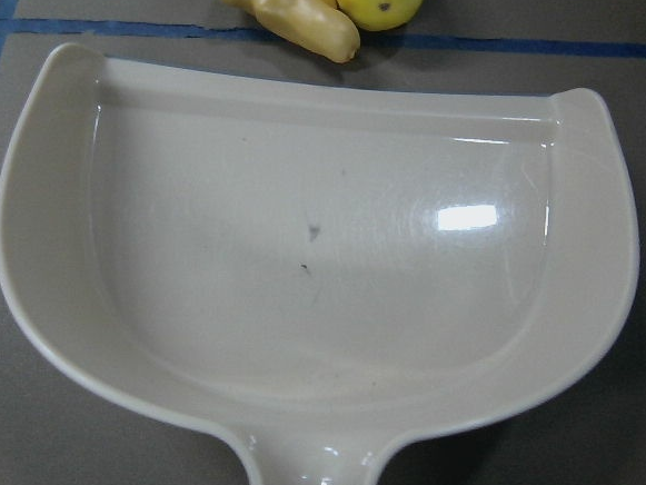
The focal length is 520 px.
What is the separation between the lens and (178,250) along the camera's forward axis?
21.5 cm

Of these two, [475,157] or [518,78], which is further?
[518,78]

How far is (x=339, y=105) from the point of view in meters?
0.249

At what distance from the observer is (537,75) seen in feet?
0.869

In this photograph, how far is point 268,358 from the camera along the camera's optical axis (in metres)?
0.199

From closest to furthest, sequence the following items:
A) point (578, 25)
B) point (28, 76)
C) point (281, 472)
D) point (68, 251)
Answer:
point (281, 472) < point (68, 251) < point (28, 76) < point (578, 25)

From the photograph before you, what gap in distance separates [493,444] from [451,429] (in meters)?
0.040

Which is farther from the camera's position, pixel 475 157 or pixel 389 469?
pixel 475 157

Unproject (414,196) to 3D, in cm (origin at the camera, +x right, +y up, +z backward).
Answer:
(4.1, 2.1, -23.0)

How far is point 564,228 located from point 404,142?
0.080 meters

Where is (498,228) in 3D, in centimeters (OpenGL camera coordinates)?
(7.7, 0.6, -22.5)

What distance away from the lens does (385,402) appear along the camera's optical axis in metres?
0.190

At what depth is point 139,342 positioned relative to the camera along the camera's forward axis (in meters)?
0.199

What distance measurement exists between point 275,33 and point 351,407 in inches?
7.40

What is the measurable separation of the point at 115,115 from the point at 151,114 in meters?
0.016

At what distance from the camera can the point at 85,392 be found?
0.633 feet

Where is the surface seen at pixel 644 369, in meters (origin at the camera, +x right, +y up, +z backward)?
(0.131, -0.052, -0.206)

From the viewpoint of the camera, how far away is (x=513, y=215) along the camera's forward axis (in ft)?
0.749

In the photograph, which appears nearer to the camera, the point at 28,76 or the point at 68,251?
the point at 68,251

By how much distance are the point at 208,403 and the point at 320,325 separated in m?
0.053

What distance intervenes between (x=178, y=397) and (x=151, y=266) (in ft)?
0.204

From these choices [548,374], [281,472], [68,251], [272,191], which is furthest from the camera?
[272,191]

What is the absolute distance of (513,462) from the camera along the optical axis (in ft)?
0.622
